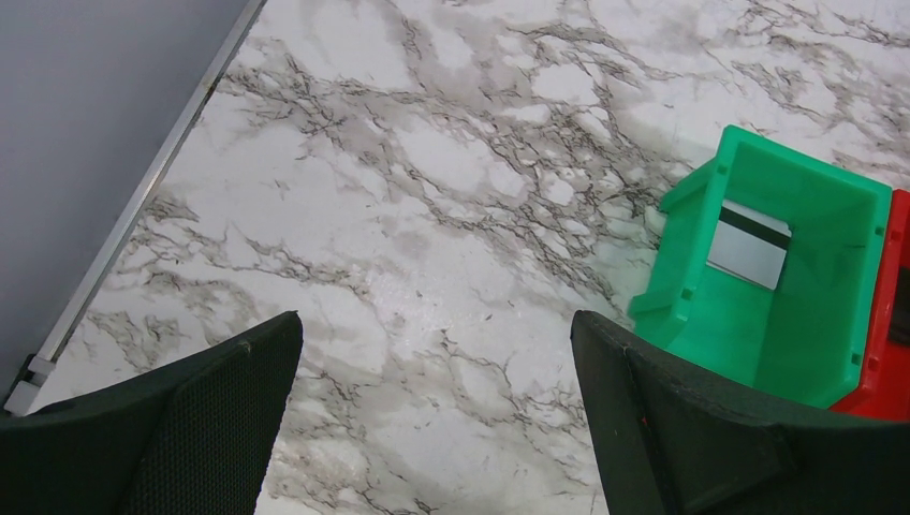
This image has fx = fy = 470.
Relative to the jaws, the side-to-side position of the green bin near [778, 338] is 24.6 cm to the right.
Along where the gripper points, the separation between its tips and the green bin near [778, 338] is 9.4 cm.
